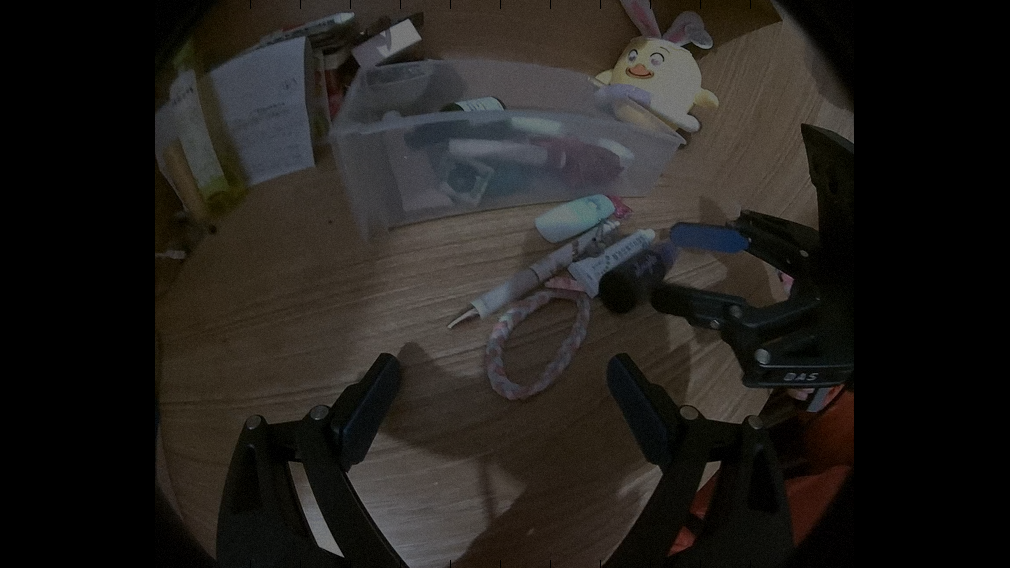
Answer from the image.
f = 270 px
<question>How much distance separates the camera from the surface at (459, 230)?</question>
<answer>170 mm.</answer>
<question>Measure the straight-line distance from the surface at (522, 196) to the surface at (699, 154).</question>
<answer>396 mm.</answer>
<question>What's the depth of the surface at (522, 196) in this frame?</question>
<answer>181 mm.</answer>
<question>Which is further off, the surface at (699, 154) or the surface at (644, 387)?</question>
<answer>The surface at (699, 154).</answer>
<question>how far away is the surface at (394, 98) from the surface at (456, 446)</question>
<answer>288 mm.</answer>
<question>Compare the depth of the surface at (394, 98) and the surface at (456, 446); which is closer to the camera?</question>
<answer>The surface at (456, 446).</answer>
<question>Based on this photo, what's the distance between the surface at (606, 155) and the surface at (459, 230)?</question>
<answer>117 mm.</answer>
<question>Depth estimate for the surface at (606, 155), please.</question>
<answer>167 mm.</answer>
